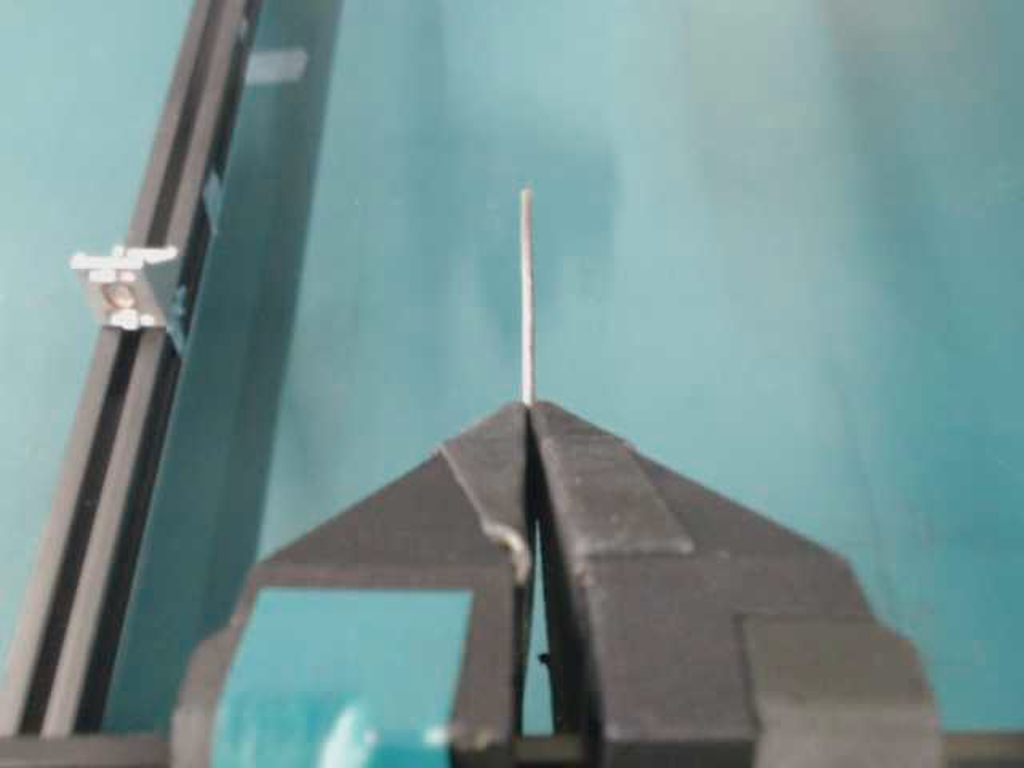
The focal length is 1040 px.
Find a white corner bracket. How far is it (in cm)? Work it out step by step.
Location: (130, 284)
Edges: (85, 288), (176, 288)
Size in the image = 176 − 85 = 91 px
Actual size ≈ 2.6 cm
Depth = focal length × actual size ÷ size in the image = 1040 × 2.6 ÷ 91 = 29.7 cm
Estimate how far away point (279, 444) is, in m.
0.327
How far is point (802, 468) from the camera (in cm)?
32.8
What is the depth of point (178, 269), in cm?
31.6
